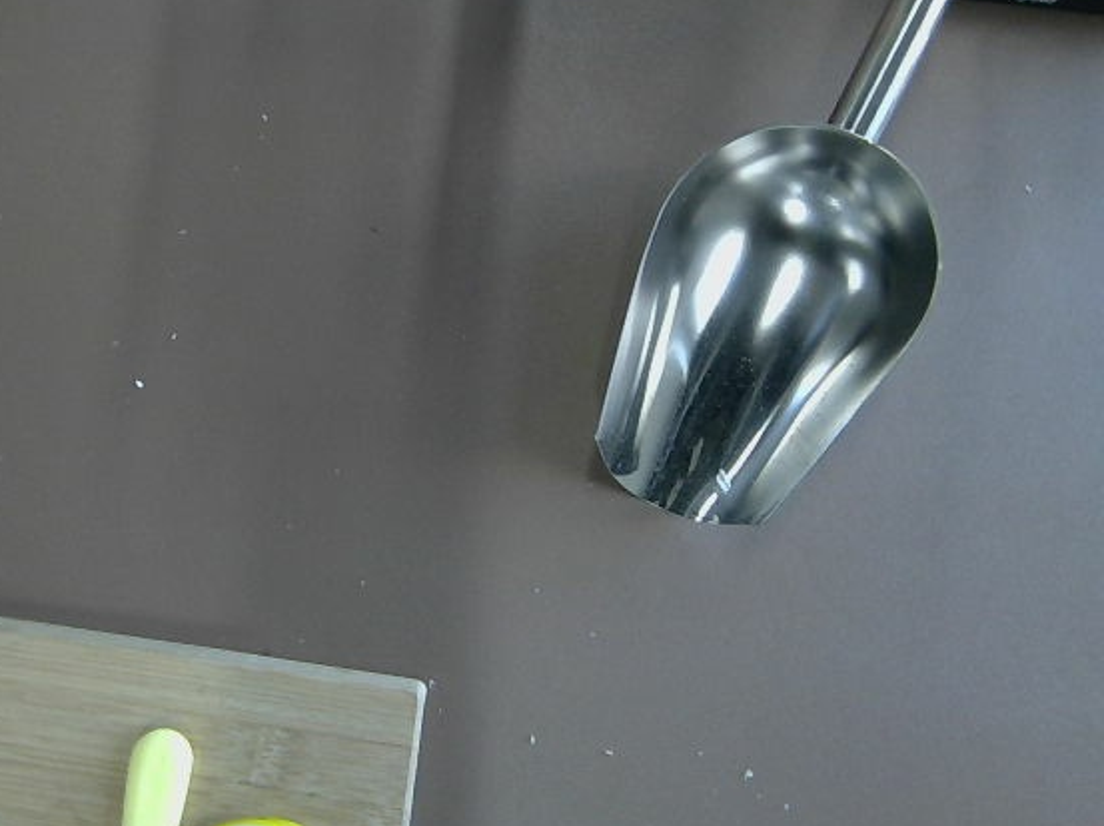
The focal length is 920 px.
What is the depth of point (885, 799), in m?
0.339
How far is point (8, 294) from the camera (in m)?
0.376
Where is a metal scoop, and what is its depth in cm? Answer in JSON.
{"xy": [775, 348], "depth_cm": 33.1}
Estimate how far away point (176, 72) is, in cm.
38.0
